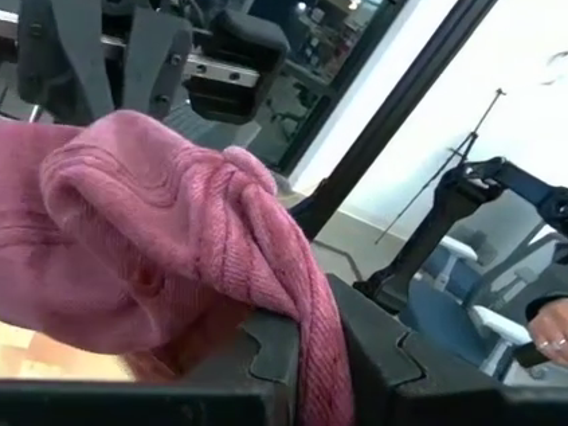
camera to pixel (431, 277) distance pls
7.6 feet from the camera.
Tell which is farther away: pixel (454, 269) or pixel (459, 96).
Pixel (459, 96) is the farther one.
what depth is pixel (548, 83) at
I'd say 10.3 feet.
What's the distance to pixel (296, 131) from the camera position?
I'd say 13.0 feet.
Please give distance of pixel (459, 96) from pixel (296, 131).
Just about 4.5 feet.
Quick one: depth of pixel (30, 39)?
Estimated at 0.6 feet.
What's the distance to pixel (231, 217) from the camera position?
Somewhere near 0.3 feet.
